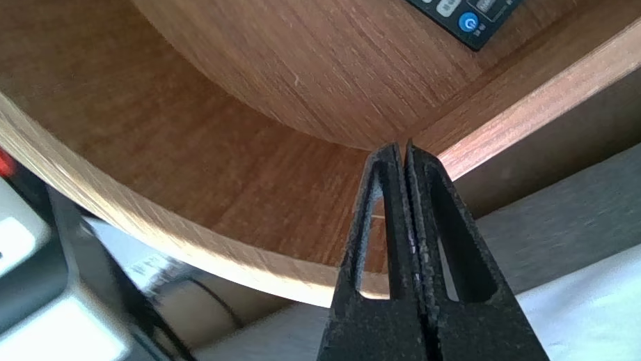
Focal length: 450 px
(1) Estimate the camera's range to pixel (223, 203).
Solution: approximately 19.1 cm
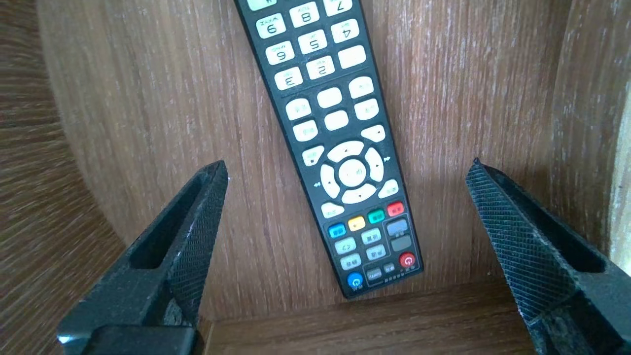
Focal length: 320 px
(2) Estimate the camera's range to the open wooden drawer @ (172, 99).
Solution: approximately 15.2 cm
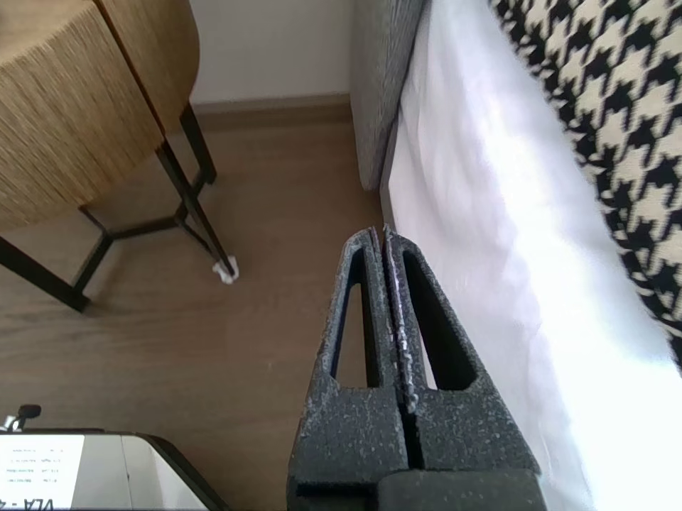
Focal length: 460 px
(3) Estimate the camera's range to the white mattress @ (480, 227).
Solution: approximately 31.4 cm
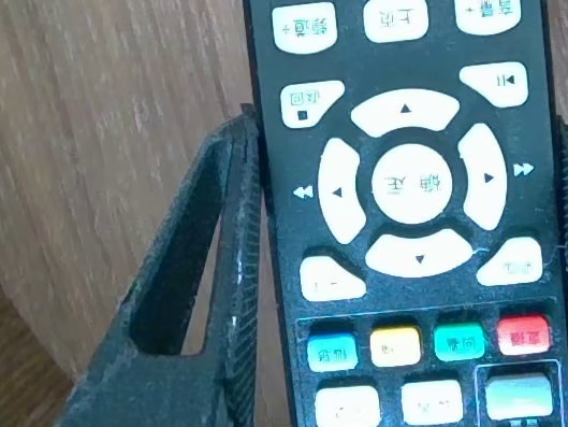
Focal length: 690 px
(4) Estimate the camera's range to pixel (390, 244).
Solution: approximately 11.7 cm
